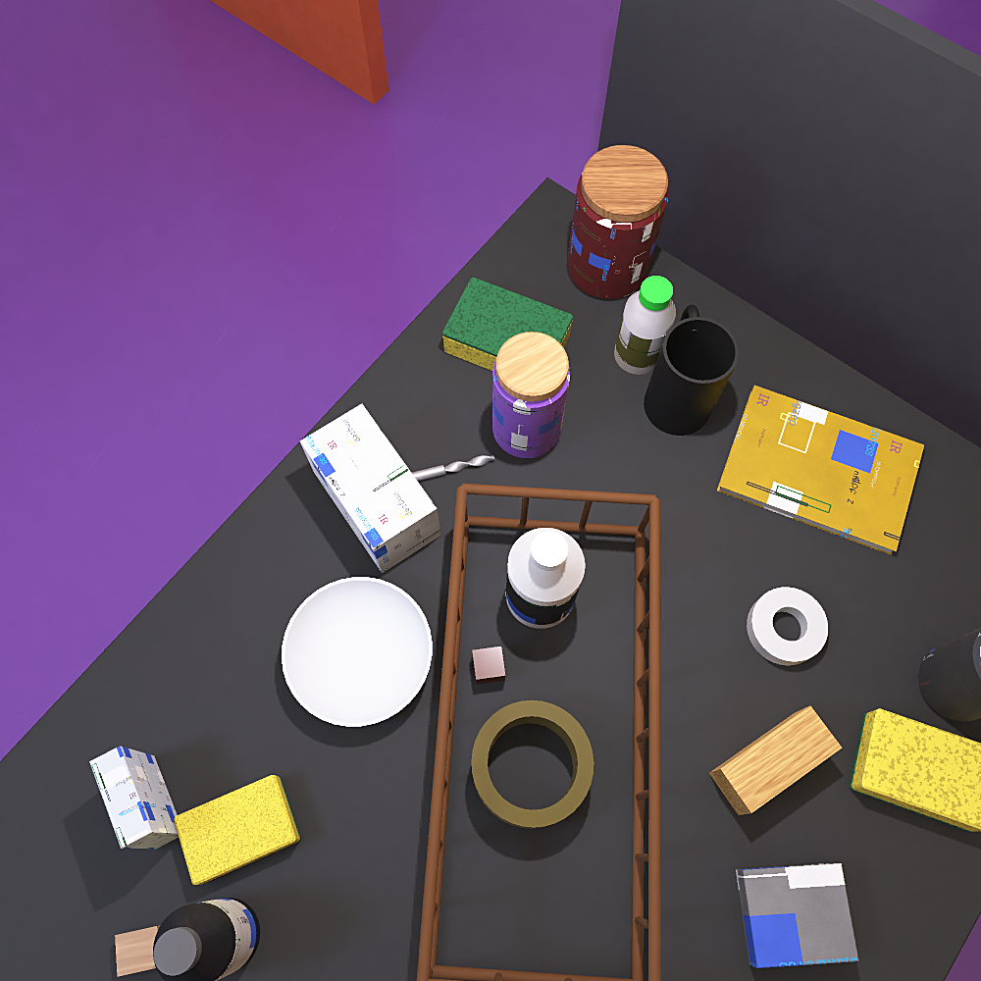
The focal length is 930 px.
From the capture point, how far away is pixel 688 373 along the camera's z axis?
959mm

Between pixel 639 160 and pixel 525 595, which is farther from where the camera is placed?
pixel 639 160

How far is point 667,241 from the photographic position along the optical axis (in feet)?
4.03

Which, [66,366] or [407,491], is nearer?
[407,491]

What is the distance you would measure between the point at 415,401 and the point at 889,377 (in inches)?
23.72

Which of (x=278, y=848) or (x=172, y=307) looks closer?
(x=278, y=848)

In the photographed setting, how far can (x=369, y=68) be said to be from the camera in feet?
5.85

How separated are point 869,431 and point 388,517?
48.9cm

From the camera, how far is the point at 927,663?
0.84 meters

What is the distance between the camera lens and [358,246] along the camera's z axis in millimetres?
1752

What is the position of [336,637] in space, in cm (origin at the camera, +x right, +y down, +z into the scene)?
(-14.3, 13.6, 86.9)

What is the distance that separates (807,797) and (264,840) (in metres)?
0.47

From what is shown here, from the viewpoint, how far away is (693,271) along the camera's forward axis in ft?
3.34

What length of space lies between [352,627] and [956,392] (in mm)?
753

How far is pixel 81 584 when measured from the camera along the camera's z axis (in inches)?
59.67

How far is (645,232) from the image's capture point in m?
0.90

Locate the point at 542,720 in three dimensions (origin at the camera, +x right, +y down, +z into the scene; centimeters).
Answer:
(4.5, 20.1, 81.6)

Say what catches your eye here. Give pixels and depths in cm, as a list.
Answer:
- sponge (236, 829): 78.6 cm
